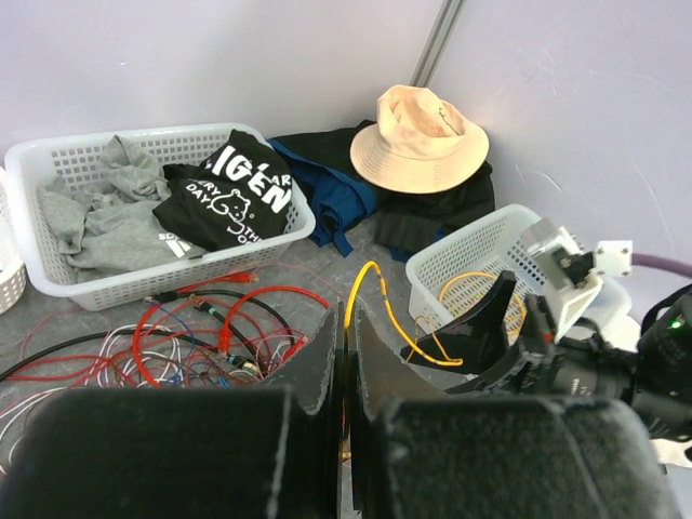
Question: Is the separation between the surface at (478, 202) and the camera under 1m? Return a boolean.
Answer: true

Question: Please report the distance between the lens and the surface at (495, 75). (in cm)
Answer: Estimated at 79.2cm.

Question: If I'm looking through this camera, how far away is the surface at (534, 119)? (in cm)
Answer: 75.7cm or so.

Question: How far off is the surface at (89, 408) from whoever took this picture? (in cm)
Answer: Its depth is about 3.3cm.

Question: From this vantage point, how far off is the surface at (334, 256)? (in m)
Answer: 0.722m, roughly.

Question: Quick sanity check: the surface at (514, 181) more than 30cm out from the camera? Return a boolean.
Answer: true

